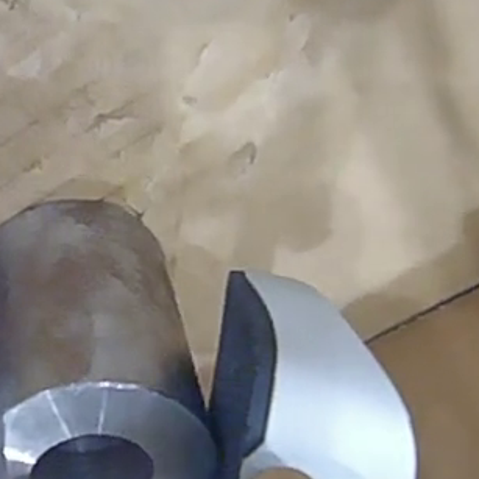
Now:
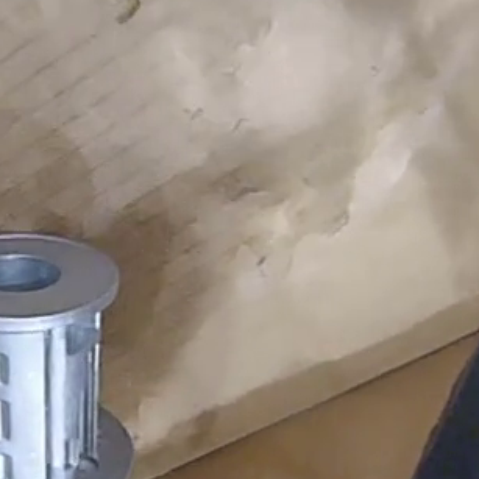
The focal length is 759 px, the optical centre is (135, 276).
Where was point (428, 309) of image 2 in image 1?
[370, 276]
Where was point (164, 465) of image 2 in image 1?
out of view
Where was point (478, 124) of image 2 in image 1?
[429, 10]
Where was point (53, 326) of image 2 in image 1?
out of view
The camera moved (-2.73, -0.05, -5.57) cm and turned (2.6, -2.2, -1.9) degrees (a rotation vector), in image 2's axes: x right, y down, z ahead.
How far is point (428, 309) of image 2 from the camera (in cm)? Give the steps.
Match in image 1: (370, 276)
Lens distortion: small
Corrected for the turn = (370, 276) rotated by (-2.6, 2.2, 1.9) degrees = (402, 319)
Shift in x = 402 − 428 = -26 px
Pixels from centre = 402 − 135 = 267 px
Depth = (focal length × move right − pixels from centre × move ahead) ÷ shift = (759 × (-2.73) − 267 × (-5.57)) ÷ (-26) = (-2072.07 − (-1487.19)) ÷ (-26) = -584.88 ÷ (-26) = 22.5 cm
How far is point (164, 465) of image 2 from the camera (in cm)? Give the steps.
Match in image 1: out of view, so can't triangulate
Estimated depth ≈ 24.7 cm
